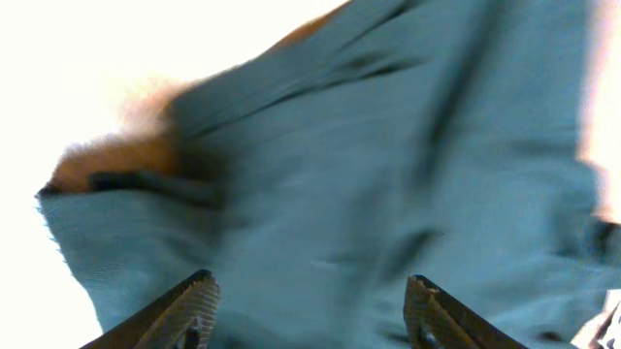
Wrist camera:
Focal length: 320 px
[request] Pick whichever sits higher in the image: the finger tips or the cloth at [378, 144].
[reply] the cloth at [378, 144]
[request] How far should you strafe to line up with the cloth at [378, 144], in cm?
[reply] 3.9 cm right
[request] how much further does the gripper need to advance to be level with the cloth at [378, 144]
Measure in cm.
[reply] 9.8 cm
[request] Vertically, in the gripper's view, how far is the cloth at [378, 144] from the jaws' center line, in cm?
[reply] 0.9 cm up
